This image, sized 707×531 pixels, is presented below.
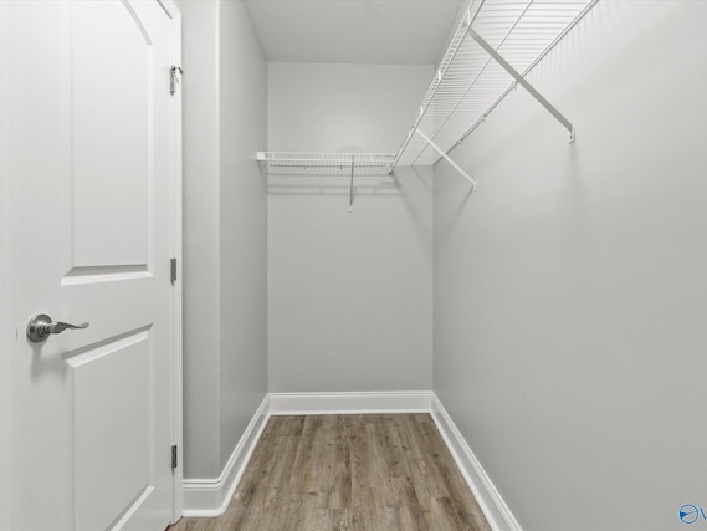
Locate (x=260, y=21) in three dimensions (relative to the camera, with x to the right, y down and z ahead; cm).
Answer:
(-55, -145, 220)

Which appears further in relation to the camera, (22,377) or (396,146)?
(396,146)

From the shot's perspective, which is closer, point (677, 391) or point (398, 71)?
point (677, 391)

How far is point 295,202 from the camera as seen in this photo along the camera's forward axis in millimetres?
2623

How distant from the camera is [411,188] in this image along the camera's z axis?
2651mm

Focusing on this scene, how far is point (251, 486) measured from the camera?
1785mm

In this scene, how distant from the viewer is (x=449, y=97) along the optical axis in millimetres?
1830

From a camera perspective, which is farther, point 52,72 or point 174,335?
point 174,335

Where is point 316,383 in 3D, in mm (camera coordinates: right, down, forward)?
(-267, 845, 2645)

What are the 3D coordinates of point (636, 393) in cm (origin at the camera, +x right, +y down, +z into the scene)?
(62, 28, 80)

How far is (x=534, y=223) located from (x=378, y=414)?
186 centimetres

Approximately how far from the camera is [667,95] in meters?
0.71

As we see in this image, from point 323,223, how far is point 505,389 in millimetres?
1636

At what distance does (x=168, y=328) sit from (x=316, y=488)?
102 centimetres

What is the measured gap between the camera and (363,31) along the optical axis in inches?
89.3

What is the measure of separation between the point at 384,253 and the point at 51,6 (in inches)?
81.1

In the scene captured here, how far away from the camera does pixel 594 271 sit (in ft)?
3.05

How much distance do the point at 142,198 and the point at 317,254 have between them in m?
1.42

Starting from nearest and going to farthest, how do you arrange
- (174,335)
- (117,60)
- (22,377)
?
(22,377), (117,60), (174,335)

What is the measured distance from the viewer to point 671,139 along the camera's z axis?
0.70 m

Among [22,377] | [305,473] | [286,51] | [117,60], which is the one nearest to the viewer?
[22,377]

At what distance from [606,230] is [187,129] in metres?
1.57

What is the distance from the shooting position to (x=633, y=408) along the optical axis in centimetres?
81
